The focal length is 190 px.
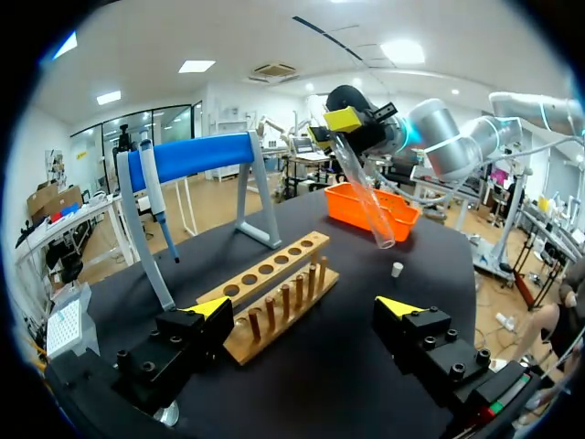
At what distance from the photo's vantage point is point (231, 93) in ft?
12.457

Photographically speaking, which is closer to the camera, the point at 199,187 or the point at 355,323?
the point at 355,323

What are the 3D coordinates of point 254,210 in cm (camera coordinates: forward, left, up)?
(265.9, 66.7, 25.5)

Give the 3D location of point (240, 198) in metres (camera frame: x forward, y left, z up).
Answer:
(0.493, 0.163, 0.080)

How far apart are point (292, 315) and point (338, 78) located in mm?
4942

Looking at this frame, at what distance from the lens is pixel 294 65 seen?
2905 mm

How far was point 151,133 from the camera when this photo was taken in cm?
367.4

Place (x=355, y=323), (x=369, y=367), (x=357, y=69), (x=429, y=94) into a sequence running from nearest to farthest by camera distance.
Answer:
(x=369, y=367), (x=355, y=323), (x=357, y=69), (x=429, y=94)

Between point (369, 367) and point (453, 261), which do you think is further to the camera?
point (453, 261)

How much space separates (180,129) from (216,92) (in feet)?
5.660

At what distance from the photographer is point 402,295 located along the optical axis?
32.3 cm

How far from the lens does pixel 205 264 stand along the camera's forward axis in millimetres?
395

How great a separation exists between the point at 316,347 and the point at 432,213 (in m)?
2.340

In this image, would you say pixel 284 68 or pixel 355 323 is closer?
pixel 355 323

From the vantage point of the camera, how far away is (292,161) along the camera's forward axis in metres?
2.084

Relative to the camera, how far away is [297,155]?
7.021ft

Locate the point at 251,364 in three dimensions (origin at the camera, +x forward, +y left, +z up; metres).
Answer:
(0.209, 0.068, -0.182)

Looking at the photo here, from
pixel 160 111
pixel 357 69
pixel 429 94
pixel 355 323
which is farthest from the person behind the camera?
pixel 160 111

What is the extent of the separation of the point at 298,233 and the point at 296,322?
0.285 meters

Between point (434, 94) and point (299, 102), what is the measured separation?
4210 mm

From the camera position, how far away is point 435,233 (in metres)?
0.547

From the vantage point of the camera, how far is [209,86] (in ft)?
10.893

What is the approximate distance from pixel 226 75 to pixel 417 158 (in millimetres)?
4317
